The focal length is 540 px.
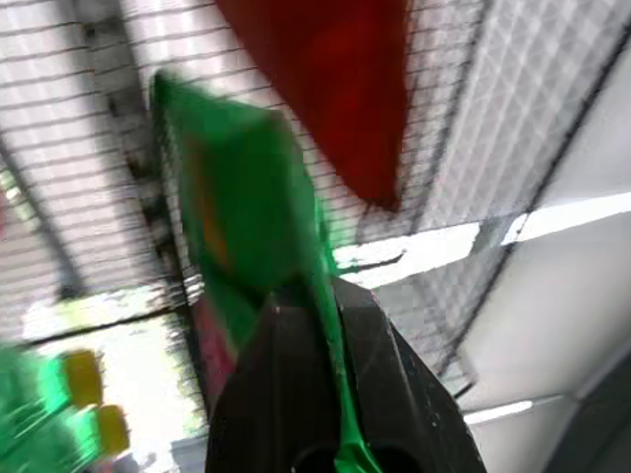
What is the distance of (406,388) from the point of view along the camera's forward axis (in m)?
0.068

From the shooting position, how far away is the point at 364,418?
6.4cm

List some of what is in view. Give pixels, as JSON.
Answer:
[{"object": "green foil", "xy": [244, 209]}]

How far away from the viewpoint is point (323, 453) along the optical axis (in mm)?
61

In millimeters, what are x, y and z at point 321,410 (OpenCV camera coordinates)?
(1, 21, 64)

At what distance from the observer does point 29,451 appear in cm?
24.4

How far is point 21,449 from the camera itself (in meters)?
0.242

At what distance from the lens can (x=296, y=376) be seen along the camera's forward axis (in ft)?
0.219

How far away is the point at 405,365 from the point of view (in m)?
0.071

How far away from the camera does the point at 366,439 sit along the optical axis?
0.062 m

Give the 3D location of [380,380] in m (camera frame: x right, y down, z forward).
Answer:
(0.008, 0.018, 0.068)
